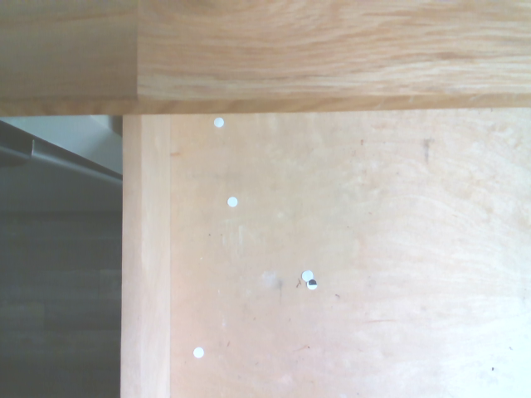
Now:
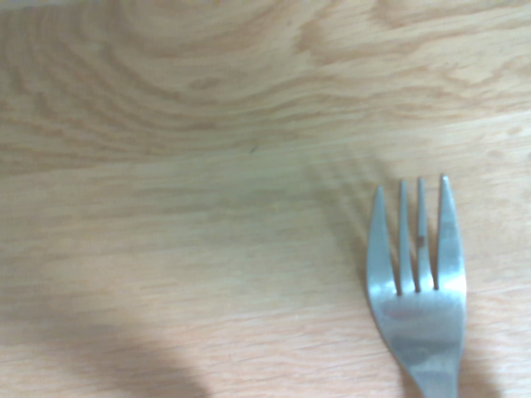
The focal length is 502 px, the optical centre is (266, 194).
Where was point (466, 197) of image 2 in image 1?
out of view
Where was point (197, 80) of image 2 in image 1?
out of view
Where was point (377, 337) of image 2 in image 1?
out of view
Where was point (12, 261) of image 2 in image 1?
out of view
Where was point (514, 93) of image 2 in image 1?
out of view
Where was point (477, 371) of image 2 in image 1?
out of view
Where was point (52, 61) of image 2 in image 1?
out of view
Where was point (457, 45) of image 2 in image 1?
out of view
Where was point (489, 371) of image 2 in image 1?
out of view
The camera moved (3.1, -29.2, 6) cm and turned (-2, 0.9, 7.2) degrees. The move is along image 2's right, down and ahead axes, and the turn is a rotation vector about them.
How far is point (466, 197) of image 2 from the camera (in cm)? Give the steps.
In image 1: out of view, so can't triangulate
Depth by eye: about 15.1 cm
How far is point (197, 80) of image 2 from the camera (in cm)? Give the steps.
In image 1: out of view, so can't triangulate
Depth by eye: about 15.3 cm
